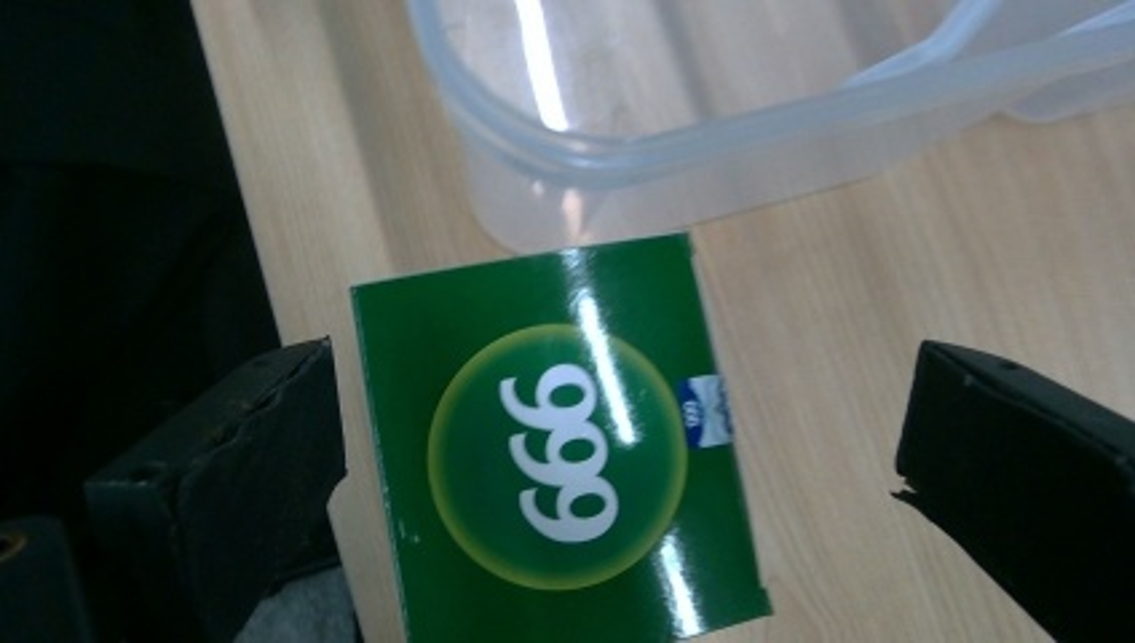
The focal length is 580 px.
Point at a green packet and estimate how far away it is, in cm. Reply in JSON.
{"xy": [574, 539], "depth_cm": 11.9}
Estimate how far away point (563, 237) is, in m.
0.206
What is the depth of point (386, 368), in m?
0.121
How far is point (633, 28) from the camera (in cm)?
22.0
